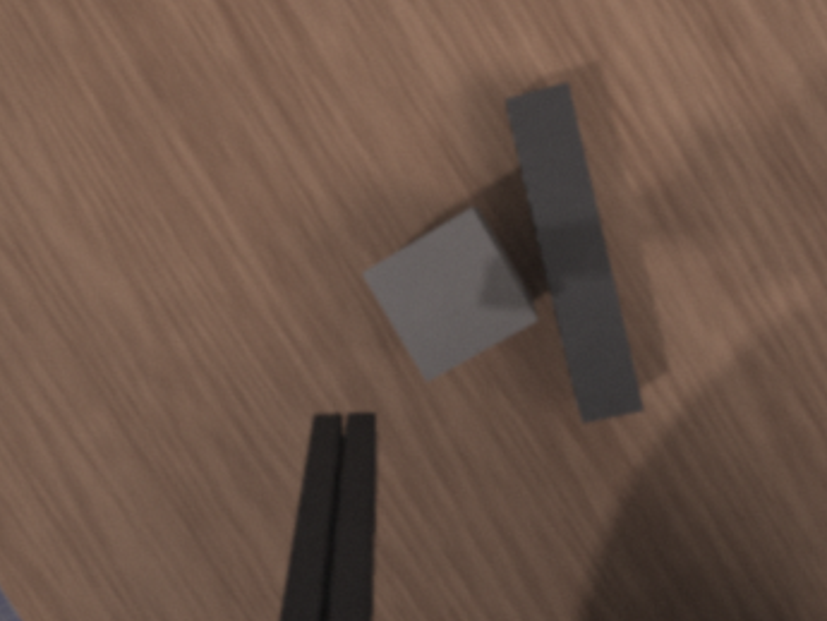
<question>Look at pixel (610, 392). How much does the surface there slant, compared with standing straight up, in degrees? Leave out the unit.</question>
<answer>90</answer>
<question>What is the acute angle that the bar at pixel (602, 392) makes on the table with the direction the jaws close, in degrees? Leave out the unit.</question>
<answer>77</answer>
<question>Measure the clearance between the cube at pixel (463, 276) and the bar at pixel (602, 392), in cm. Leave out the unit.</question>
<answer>0.5</answer>
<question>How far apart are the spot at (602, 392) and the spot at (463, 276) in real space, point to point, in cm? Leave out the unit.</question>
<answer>4.6</answer>
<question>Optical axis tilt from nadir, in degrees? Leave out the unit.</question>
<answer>12</answer>
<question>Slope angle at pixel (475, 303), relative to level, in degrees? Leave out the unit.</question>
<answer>0</answer>
